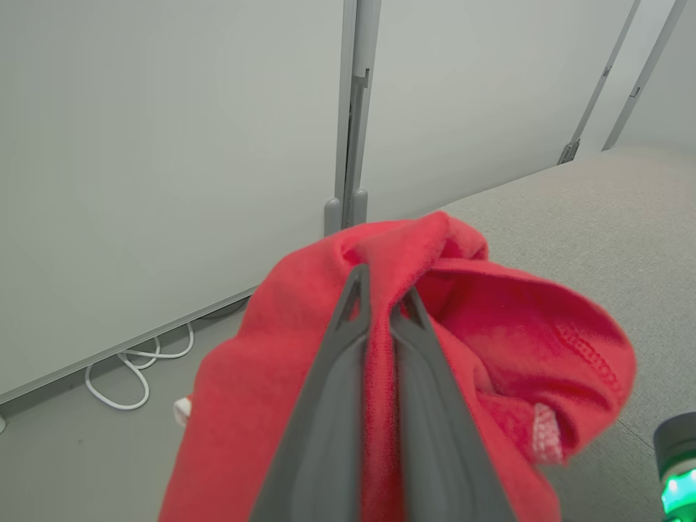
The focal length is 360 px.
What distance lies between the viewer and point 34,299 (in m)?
0.533

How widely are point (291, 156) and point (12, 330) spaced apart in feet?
1.603

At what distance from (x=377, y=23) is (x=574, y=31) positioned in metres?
0.708

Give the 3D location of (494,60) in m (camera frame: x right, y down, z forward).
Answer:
(0.350, -0.481, 0.792)

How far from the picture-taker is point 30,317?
545 millimetres

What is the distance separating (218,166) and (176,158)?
6.2 cm

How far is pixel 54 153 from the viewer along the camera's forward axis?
448mm

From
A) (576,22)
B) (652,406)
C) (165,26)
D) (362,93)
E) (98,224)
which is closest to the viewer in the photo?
(652,406)

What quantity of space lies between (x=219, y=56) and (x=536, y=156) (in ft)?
3.682

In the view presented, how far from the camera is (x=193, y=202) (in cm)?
59.2

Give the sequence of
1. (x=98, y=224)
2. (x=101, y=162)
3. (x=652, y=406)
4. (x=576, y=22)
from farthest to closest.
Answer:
(x=576, y=22) > (x=98, y=224) > (x=101, y=162) > (x=652, y=406)

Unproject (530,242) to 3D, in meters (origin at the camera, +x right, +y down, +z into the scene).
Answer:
(0.261, -0.026, 0.480)

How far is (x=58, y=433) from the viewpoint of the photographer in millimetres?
618

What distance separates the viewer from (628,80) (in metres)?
1.064

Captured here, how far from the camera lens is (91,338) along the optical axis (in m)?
0.623

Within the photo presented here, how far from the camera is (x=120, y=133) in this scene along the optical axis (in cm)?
47.6

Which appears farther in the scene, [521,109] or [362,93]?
[521,109]

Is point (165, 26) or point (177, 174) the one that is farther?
point (177, 174)

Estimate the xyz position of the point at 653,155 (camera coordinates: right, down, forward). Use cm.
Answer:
(80.3, -27.8, 82.3)

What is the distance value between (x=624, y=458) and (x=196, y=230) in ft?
2.142

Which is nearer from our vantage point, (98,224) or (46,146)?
(46,146)

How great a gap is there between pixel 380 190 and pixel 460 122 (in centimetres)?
27.3

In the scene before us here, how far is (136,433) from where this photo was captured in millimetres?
622
